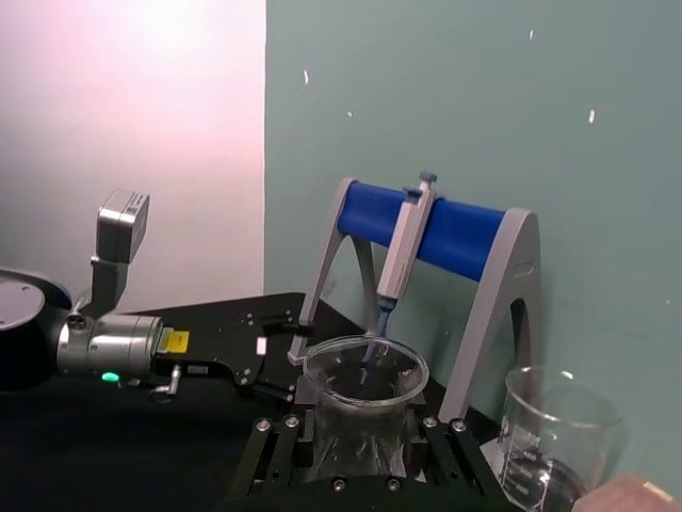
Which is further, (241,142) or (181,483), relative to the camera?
(241,142)

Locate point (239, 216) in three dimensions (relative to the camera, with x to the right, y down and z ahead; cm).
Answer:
(-25.5, -10.4, 108.1)

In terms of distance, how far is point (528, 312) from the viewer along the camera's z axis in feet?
1.29

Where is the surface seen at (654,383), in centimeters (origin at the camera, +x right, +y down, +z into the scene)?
(27.5, 11.1, 36.1)

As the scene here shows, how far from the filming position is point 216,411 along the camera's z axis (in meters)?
0.50

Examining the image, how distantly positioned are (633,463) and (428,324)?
0.924 feet

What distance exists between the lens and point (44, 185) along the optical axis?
0.89m

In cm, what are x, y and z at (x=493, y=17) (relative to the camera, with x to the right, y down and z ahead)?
(17.4, -26.7, 46.6)

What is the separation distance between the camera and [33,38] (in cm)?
81.1

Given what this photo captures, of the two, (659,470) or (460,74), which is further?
(460,74)

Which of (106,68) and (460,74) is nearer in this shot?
(460,74)

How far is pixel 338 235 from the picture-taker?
588 millimetres

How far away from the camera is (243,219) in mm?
1088

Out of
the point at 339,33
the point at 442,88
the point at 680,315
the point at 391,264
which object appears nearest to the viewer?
the point at 680,315

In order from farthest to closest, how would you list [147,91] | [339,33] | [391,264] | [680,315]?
[147,91] → [339,33] → [391,264] → [680,315]

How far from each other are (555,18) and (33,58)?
0.93 metres

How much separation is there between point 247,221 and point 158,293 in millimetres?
289

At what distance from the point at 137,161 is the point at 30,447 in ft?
2.23

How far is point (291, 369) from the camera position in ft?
1.98

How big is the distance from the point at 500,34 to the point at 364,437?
476mm

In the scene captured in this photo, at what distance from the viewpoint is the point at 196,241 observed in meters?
1.05

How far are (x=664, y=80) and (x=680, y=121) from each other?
3.6 cm

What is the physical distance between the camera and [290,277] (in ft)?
3.31
